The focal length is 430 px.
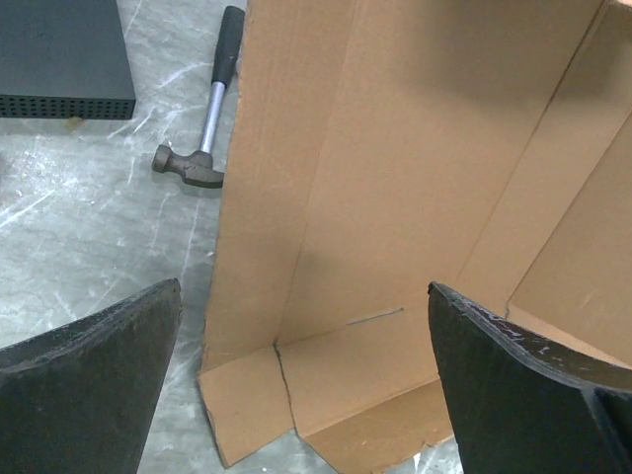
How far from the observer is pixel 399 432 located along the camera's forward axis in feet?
1.05

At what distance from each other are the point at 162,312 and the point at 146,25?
27.2 centimetres

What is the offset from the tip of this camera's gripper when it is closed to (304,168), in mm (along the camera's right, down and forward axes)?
(-1, -53, 64)

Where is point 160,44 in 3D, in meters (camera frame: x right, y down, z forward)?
(-0.117, -0.144, 0.320)

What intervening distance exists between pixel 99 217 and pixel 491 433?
9.81 inches

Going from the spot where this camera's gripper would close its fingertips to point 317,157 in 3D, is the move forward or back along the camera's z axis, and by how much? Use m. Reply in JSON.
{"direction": "forward", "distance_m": 0.065}

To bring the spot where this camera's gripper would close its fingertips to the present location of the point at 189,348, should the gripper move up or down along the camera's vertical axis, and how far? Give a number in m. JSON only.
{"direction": "down", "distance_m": 0.052}

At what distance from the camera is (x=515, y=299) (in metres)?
0.40

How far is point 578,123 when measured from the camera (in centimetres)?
30.5

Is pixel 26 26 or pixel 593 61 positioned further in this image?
pixel 593 61

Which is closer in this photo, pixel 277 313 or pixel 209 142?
pixel 277 313

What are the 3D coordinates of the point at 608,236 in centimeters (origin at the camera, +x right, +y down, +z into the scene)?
(23.4, 0.0, 33.4)

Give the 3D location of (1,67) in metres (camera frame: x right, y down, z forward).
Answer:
(-0.177, -0.095, 0.240)

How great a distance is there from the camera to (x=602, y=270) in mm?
344

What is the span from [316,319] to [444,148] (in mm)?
145

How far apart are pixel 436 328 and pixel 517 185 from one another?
0.24m

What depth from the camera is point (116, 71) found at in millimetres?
273

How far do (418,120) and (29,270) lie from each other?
0.23m

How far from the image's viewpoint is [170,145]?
301mm

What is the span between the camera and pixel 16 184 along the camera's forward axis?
247mm

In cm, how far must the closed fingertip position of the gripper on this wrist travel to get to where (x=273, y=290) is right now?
11.2

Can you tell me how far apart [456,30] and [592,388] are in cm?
20.9

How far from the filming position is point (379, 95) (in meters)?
0.21

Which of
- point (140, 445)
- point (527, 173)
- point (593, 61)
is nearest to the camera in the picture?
point (140, 445)

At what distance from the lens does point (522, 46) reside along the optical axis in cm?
25.4

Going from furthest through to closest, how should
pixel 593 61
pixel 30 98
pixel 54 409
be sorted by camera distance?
pixel 593 61 → pixel 30 98 → pixel 54 409

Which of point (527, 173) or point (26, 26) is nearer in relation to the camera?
point (26, 26)
